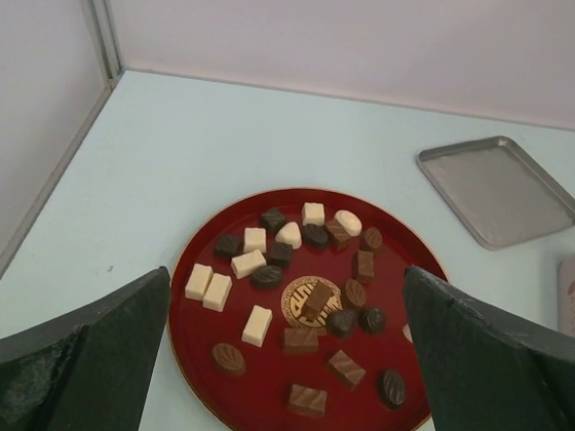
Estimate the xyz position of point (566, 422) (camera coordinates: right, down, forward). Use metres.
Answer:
(0.044, 0.032, 0.061)

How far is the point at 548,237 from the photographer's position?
531mm

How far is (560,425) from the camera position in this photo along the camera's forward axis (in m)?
0.062

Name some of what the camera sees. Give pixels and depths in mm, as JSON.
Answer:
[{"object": "chocolate", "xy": [302, 339], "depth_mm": 386}, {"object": "round red plate", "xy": [256, 401], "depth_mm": 359}]

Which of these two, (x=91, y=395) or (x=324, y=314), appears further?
(x=324, y=314)

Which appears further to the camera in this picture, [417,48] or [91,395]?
[417,48]

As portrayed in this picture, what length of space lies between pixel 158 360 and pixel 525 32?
67.4cm

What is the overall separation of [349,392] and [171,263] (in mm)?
233

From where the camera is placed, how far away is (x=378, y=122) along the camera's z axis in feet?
2.147

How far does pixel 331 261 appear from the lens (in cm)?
46.7

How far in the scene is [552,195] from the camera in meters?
0.585

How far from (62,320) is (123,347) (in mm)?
19

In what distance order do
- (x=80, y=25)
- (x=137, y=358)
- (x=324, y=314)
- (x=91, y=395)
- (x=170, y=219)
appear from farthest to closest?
1. (x=80, y=25)
2. (x=170, y=219)
3. (x=324, y=314)
4. (x=137, y=358)
5. (x=91, y=395)

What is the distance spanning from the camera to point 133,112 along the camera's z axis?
0.608 m

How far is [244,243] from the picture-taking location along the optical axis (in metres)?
0.455

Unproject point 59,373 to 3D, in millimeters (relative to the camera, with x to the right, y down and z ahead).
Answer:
(-46, 32, 80)

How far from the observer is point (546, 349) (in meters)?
0.074

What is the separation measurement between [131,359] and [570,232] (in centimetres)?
60.7
